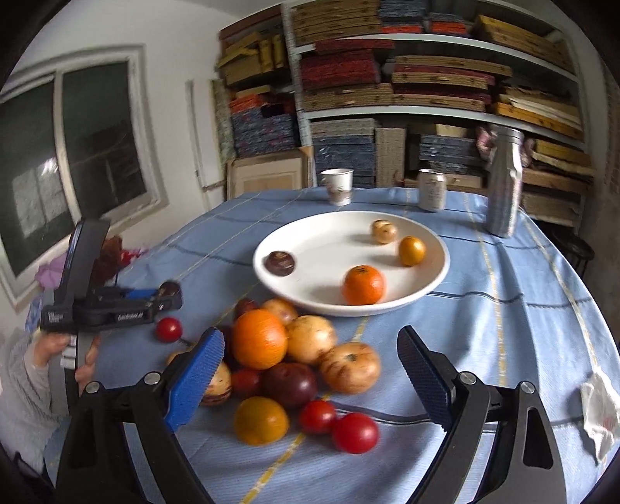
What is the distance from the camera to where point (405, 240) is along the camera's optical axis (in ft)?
0.951

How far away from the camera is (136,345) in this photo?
23.0cm

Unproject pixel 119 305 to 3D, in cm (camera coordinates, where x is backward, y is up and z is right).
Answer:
(-16.5, -3.8, -17.8)

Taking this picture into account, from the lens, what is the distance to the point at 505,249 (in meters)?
0.305

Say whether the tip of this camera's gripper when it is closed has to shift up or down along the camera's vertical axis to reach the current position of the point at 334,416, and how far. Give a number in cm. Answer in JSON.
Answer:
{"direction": "down", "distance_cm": 6.6}

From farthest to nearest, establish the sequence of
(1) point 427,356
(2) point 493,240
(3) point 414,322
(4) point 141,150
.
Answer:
(4) point 141,150 > (2) point 493,240 > (3) point 414,322 > (1) point 427,356

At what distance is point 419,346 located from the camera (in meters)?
0.090

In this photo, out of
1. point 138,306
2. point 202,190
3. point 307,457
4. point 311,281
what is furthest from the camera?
point 202,190

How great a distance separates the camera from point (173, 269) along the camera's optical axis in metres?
0.388

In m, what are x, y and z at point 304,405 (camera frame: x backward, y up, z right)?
(-0.148, -0.100, -0.005)

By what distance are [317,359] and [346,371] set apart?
1.15 inches

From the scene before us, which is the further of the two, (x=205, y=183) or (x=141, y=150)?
(x=205, y=183)

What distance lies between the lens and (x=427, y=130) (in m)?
1.094

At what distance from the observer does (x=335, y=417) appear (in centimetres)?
13.8

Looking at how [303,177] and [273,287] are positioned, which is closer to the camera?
[273,287]

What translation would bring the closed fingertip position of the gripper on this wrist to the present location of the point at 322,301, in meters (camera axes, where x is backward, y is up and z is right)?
(-0.131, -0.004, 0.010)

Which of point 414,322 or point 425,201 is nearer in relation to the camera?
point 414,322

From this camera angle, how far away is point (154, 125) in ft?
3.340

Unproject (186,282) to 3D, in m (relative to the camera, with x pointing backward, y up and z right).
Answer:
(-0.345, -0.029, -0.201)

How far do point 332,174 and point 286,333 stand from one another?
44.5cm

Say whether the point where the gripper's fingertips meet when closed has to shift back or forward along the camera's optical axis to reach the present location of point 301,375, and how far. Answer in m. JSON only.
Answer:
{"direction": "forward", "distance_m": 0.029}

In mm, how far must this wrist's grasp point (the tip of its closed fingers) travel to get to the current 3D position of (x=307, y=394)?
60

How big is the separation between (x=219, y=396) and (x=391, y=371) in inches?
5.59

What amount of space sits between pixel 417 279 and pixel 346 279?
9.8cm

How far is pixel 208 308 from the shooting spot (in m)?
0.284

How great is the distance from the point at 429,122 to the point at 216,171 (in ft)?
4.789

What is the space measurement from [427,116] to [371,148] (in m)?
0.421
